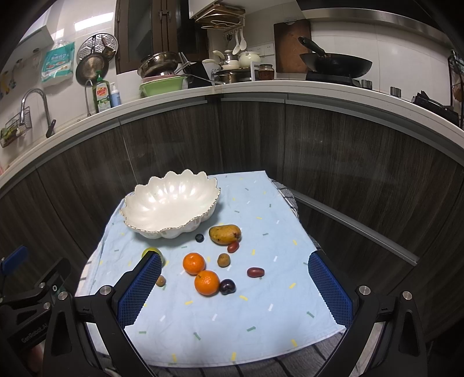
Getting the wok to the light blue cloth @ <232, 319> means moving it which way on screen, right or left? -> left
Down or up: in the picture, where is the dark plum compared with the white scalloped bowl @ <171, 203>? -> down
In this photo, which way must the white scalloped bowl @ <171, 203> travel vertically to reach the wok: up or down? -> up
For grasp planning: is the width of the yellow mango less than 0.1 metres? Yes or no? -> yes
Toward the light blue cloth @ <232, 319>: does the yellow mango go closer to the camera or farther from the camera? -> closer
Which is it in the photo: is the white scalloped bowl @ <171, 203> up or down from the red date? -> up
